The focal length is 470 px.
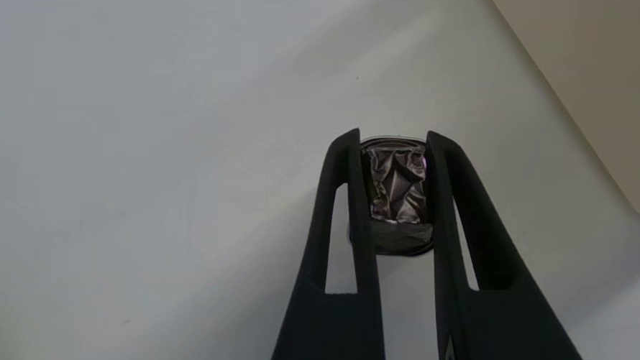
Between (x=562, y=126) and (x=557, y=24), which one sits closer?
(x=557, y=24)

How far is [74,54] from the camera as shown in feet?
0.554

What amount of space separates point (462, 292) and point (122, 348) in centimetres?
12.5

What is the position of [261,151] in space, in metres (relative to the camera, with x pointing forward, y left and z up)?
(0.163, 0.020, 0.010)

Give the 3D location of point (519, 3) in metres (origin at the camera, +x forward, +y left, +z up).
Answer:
(0.142, -0.064, 0.057)

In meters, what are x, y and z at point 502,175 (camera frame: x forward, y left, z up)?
(0.158, -0.064, 0.002)

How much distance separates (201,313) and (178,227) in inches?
1.17

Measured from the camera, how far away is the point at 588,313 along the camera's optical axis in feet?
0.499

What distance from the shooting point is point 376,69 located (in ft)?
0.535

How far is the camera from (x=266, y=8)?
0.167m

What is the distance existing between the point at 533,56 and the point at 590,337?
0.098 meters

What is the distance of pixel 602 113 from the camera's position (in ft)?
0.441

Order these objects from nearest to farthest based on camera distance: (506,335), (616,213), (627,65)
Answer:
(506,335) < (627,65) < (616,213)

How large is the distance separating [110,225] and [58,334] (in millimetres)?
39

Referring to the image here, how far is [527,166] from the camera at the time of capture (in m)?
0.157

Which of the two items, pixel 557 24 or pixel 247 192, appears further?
pixel 247 192

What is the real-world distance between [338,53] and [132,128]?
7.6 cm

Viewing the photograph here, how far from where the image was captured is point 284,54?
16.5 cm

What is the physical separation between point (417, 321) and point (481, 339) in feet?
0.289

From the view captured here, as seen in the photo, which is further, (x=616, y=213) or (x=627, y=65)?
(x=616, y=213)

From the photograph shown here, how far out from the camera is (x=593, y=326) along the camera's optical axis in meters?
0.152

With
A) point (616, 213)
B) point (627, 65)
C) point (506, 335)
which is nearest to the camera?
point (506, 335)

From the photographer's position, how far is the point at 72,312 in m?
0.161
